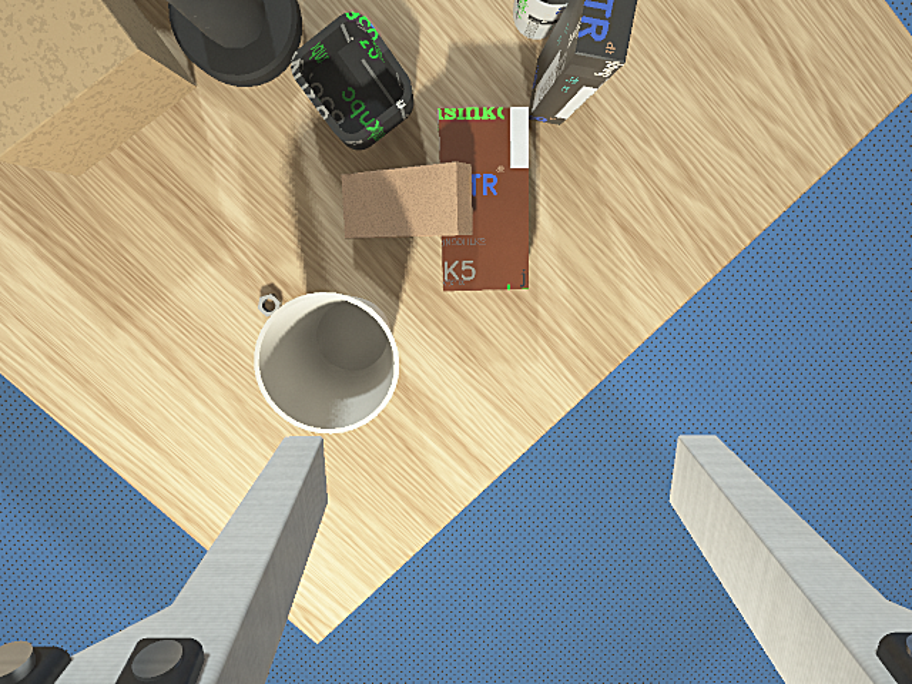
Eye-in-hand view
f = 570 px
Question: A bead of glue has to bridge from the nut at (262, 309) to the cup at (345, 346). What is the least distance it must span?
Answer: 28 mm

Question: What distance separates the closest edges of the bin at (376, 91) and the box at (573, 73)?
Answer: 87 mm

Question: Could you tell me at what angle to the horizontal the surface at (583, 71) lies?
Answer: 90 deg

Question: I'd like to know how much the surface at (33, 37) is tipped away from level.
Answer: 0 deg

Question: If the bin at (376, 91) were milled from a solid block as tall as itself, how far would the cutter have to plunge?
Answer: 33 mm

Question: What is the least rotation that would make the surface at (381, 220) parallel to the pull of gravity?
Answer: 55 deg

